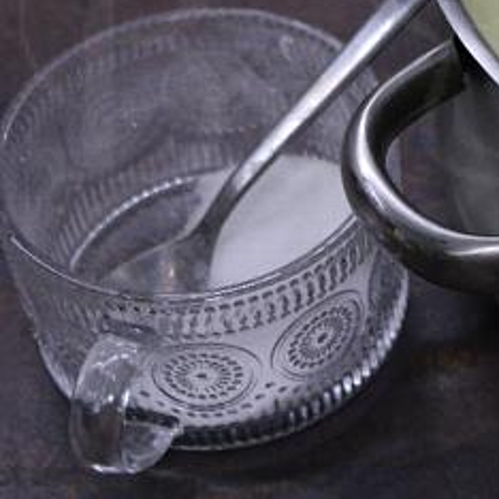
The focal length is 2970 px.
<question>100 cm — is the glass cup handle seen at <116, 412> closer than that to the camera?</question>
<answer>Yes</answer>
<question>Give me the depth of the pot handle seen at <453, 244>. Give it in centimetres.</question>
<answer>About 68.4 cm</answer>
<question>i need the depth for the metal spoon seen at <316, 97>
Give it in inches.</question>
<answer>About 31.9 in</answer>
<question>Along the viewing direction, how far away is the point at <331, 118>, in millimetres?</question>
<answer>About 835 mm</answer>
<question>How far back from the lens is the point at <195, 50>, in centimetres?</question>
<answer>About 85.0 cm</answer>
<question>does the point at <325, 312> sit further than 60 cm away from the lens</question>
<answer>Yes</answer>
